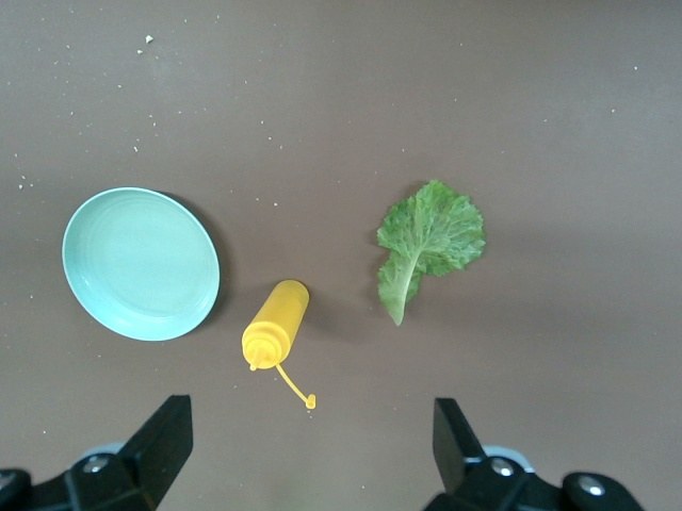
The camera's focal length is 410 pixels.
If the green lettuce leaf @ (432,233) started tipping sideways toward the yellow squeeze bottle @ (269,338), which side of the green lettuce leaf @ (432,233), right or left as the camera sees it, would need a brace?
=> Left
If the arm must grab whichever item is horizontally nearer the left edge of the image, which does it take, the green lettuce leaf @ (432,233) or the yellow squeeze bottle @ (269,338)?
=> The yellow squeeze bottle
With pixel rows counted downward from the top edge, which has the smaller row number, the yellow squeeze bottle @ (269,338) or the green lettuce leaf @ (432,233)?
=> The green lettuce leaf
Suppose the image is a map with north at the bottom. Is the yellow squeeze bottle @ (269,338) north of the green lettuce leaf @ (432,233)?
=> Yes
